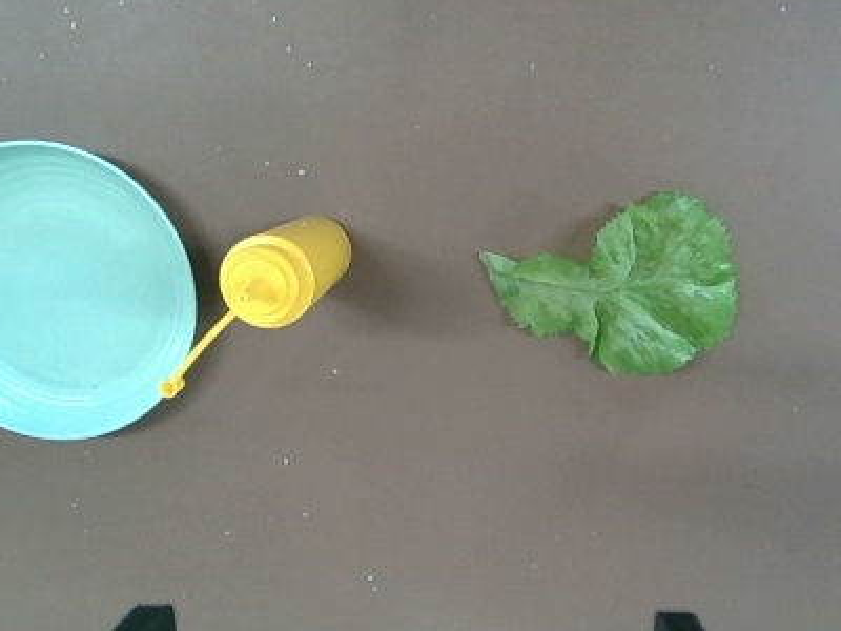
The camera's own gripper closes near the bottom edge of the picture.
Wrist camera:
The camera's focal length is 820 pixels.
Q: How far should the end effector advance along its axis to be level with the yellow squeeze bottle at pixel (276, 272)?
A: About 24.0 cm.
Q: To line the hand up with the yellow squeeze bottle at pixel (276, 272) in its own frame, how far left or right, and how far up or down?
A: 8.4 cm left, then 6.2 cm up.
